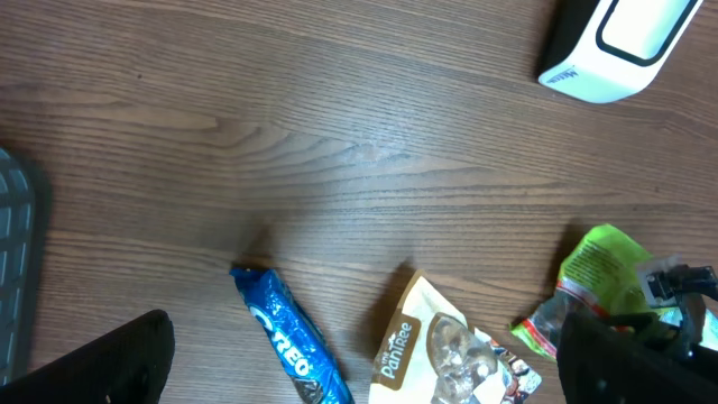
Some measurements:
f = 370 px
Query: How far forward until the jaws are level with the green snack bag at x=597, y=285 in inches? No need to be exact.
Result: 10 inches
Query: Test item: indicate whether the green snack bag is located left or right of the gripper.
Result: right
Query: Along the gripper's pointing direction, would the packet at x=290, y=329 lie beyond a 10 inches advance? Yes or no?
Result: no
Query: For alignment with the packet at x=290, y=329, would you move the gripper left or right?
Result: left
